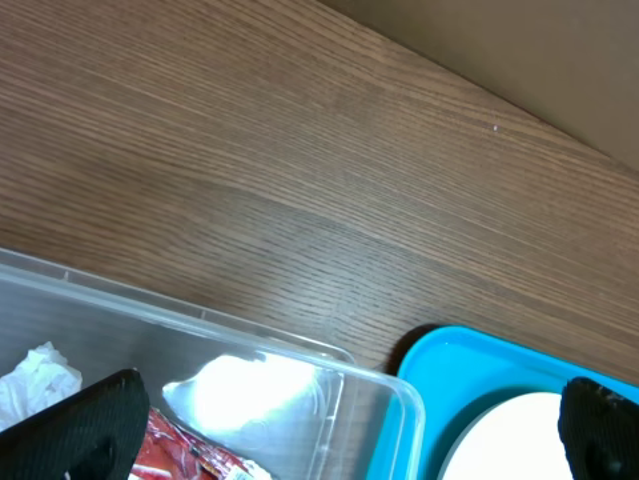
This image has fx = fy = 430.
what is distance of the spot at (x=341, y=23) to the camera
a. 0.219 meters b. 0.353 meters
b. 0.353 meters

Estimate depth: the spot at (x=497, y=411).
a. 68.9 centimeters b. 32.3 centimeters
b. 32.3 centimeters

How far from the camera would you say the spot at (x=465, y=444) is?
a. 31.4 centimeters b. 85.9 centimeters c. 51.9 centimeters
a. 31.4 centimeters

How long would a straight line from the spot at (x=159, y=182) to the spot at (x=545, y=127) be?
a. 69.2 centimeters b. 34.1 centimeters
b. 34.1 centimeters

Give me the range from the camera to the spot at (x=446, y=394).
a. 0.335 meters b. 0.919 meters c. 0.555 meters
a. 0.335 meters

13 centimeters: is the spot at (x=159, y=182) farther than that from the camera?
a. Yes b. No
a. Yes

